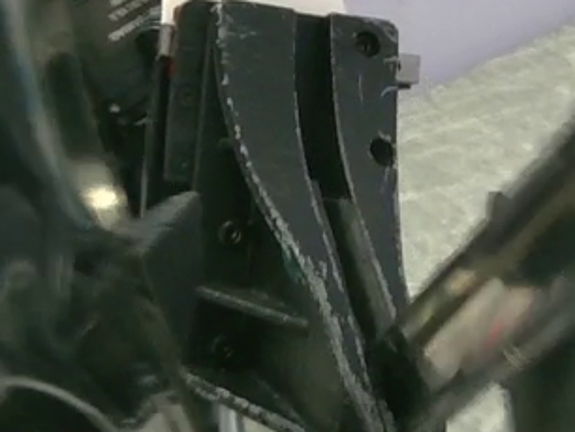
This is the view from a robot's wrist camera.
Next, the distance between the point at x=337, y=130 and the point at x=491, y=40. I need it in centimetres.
roughly 69.8 centimetres
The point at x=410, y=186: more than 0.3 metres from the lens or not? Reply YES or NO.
YES
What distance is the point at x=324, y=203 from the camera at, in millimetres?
It's 173 millimetres away.
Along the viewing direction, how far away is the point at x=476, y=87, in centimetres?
Estimated at 75.9 centimetres.
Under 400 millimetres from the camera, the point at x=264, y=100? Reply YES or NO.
YES
